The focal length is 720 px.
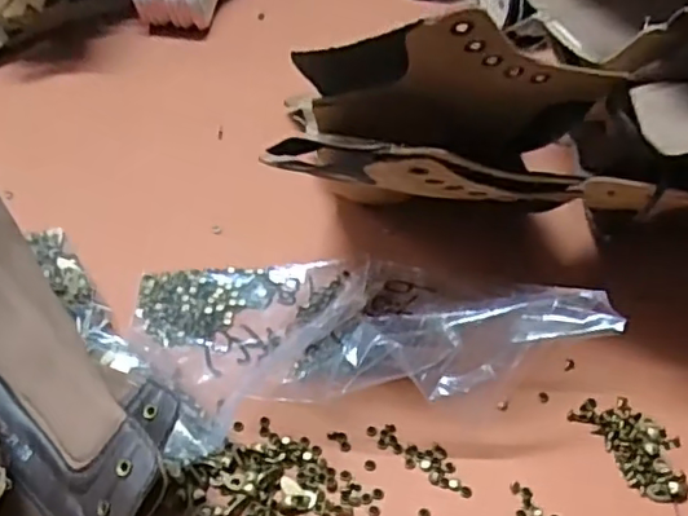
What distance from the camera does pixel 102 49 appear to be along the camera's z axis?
70.1 centimetres

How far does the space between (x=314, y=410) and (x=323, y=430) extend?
1.2cm

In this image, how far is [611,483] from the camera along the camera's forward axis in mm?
330

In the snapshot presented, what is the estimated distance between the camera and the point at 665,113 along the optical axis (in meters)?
0.342

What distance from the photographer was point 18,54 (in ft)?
2.243

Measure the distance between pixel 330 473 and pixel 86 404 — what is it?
12.2 cm

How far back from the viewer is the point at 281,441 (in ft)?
1.164

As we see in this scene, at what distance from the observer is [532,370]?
382 mm

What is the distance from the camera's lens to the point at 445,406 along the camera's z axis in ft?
1.201

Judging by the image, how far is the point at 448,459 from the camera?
0.343 meters

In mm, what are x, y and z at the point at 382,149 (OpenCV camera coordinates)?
(17, -44, 327)

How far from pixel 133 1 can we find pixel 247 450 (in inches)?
19.17

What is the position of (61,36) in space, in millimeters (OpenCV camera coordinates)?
(-252, -189, 696)

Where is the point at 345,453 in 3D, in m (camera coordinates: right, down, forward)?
(0.001, 0.099, 0.350)

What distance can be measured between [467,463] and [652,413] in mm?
101

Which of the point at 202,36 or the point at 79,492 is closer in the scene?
the point at 79,492

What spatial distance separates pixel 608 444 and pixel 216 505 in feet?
0.636

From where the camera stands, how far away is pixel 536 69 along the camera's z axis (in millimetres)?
357

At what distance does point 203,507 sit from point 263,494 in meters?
0.029
